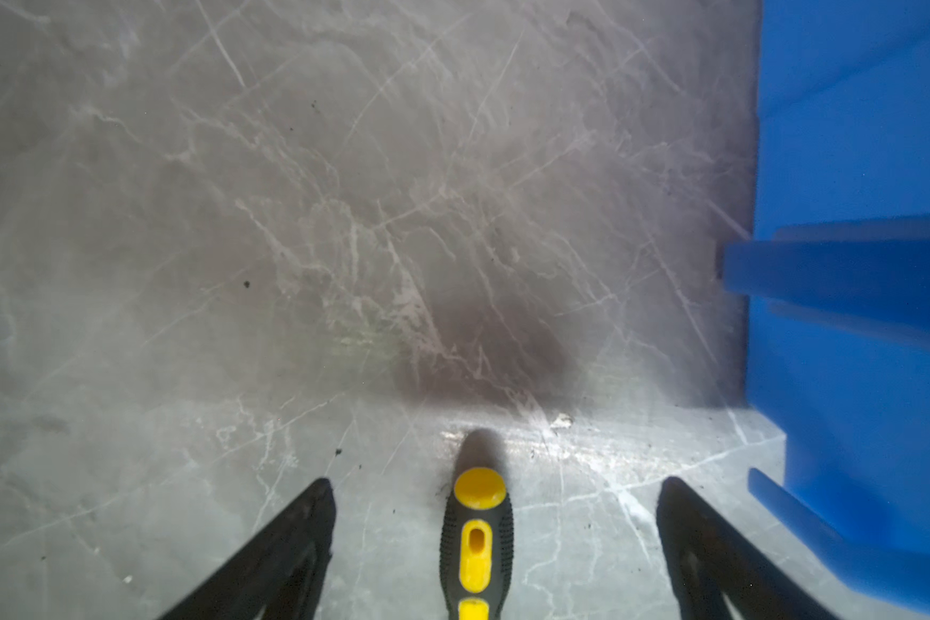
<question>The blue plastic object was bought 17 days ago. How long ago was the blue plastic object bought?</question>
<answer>It was bought 17 days ago.</answer>
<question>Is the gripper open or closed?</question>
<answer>The gripper is open, with its fingers spread apart.</answer>
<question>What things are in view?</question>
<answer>A black and yellow tool handle, a blue plastic object, two dark gripper fingers and a grey marbled surface are in view.</answer>
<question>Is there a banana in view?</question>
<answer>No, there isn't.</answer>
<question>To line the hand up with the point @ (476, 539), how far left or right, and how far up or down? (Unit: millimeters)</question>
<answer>Jog 7 millimeters to the left and 33 millimeters down.</answer>
